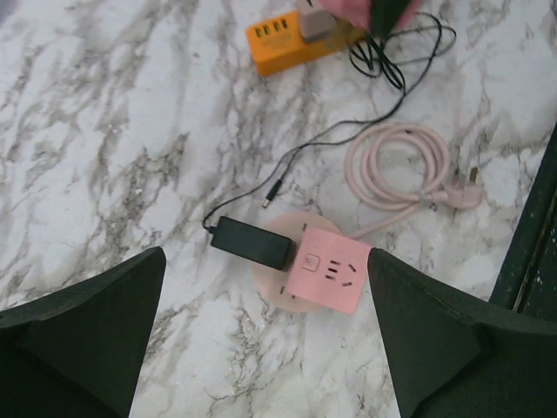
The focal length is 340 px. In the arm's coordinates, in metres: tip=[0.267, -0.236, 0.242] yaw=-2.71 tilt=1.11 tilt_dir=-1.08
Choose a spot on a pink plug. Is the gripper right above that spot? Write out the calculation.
Pink plug: pixel (327, 276)
Going straight down, the gripper lands at: (291, 274)
Error right in the image ≈ 0.030 m
Error up in the image ≈ -0.002 m
Image right, in the arm's axes = (cos(yaw), sin(yaw)) = (cos(-2.71), sin(-2.71)) = (-0.908, -0.418)
Image up, in the arm's axes = (-sin(yaw), cos(yaw)) = (0.418, -0.908)
Move = error right · image right + error up · image up = 0.030 · (-0.908, -0.418) + (-0.002) · (0.418, -0.908) = (-0.028, -0.011) m
Goal = tip + move = (0.267, -0.236) + (-0.028, -0.011) = (0.239, -0.247) m
Length of the move = √((-0.028)² + (-0.011)²) = 0.030 m
Lined up (within 0.02 m)? 0.030 ≥ 0.02, so no
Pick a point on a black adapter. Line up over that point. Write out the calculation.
Black adapter: pixel (264, 247)
Going straight down, the gripper lands at: (291, 274)
Error right in the image ≈ -0.025 m
Error up in the image ≈ 0.025 m
Image right, in the arm's axes = (cos(yaw), sin(yaw)) = (cos(-2.71), sin(-2.71)) = (-0.908, -0.418)
Image up, in the arm's axes = (-sin(yaw), cos(yaw)) = (0.418, -0.908)
Move = error right · image right + error up · image up = -0.025 · (-0.908, -0.418) + 0.025 · (0.418, -0.908) = (0.033, -0.012) m
Goal = tip + move = (0.267, -0.236) + (0.033, -0.012) = (0.300, -0.248) m
Length of the move = √(0.033² + (-0.012)²) = 0.035 m
Lined up before the move (within 0.02 m)? 0.035 ≥ 0.02, so no
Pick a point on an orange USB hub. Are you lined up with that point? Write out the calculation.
Orange USB hub: pixel (279, 48)
Going straight down, the gripper lands at: (291, 274)
Error right in the image ≈ -0.014 m
Error up in the image ≈ 0.254 m
Image right, in the arm's axes = (cos(yaw), sin(yaw)) = (cos(-2.71), sin(-2.71)) = (-0.908, -0.418)
Image up, in the arm's axes = (-sin(yaw), cos(yaw)) = (0.418, -0.908)
Move = error right · image right + error up · image up = -0.014 · (-0.908, -0.418) + 0.254 · (0.418, -0.908) = (0.119, -0.225) m
Goal = tip + move = (0.267, -0.236) + (0.119, -0.225) = (0.386, -0.461) m
Length of the move = √(0.119² + (-0.225)²) = 0.255 m
Lined up (within 0.02 m)? 0.255 ≥ 0.02, so no
